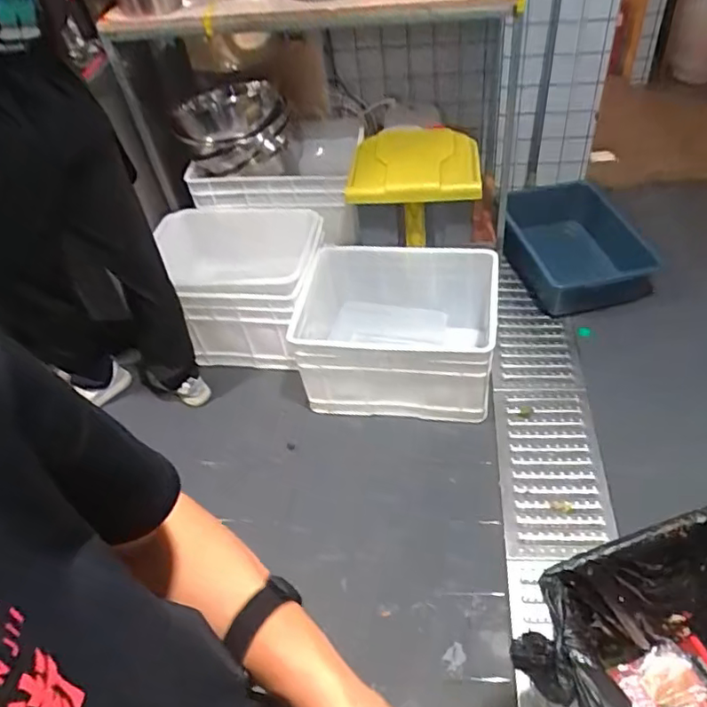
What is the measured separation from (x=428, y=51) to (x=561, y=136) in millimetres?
644

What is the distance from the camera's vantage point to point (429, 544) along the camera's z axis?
1530 millimetres

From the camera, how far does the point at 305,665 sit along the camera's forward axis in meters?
0.38

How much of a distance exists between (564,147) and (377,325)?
1.27 metres

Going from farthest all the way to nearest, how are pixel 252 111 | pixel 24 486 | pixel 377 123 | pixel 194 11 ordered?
pixel 377 123 > pixel 252 111 > pixel 194 11 > pixel 24 486

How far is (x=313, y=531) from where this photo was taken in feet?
5.34

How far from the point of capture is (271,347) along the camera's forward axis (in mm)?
2018

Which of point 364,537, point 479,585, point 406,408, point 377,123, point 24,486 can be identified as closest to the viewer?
point 24,486

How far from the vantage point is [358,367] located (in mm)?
1674

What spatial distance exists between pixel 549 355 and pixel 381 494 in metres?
0.79

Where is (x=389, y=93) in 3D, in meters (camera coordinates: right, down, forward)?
(0.161, -1.093, 2.550)

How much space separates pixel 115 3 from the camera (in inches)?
80.81

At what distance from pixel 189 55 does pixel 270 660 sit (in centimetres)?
256.6

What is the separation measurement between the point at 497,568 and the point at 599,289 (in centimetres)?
112.6

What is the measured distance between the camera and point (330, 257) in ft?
6.62

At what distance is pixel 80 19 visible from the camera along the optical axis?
2154 mm

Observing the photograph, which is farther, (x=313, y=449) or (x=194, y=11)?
(x=194, y=11)

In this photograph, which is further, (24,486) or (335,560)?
(335,560)

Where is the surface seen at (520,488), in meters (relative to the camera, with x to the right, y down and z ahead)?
(0.488, 0.395, 1.622)

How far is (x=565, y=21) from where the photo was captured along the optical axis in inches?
76.25

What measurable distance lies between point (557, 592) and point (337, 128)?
7.396 feet

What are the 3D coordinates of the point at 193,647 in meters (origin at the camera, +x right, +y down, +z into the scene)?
(-0.091, 0.168, 0.322)

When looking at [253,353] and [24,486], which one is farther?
[253,353]
